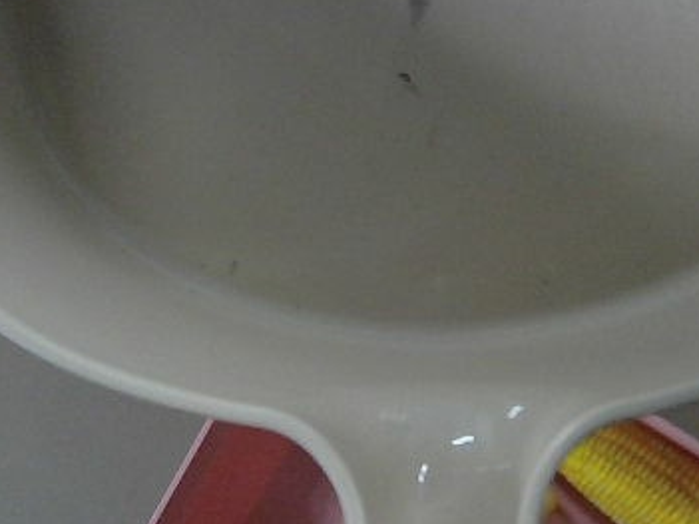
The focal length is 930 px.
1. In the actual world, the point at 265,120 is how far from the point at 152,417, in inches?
I'd say 17.0 inches.
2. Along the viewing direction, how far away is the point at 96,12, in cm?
I'd say 21.5 centimeters.
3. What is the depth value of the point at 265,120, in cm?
I'd estimate 20.7 centimeters.
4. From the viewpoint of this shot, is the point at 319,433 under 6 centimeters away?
No
